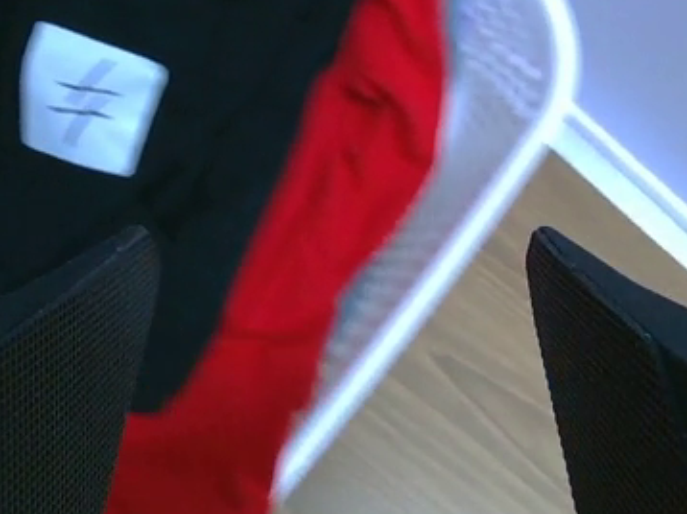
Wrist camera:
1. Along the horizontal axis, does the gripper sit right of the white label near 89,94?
yes
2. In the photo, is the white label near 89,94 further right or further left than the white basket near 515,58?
left
